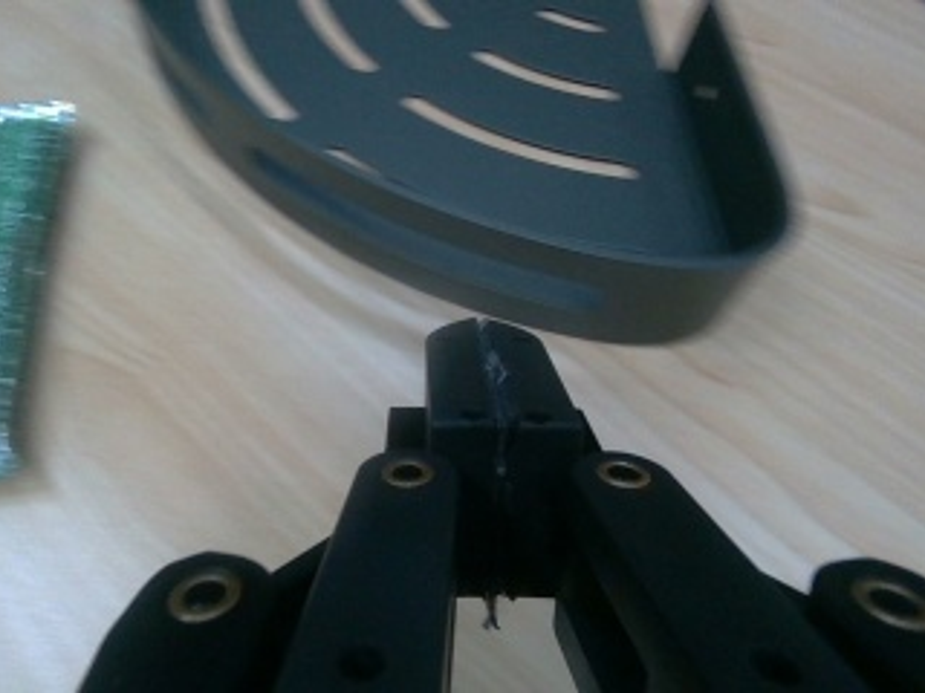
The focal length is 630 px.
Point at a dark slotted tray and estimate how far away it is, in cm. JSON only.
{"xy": [472, 137], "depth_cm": 22.9}
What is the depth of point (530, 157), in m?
0.23
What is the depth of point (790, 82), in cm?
25.2
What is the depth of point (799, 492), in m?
0.17
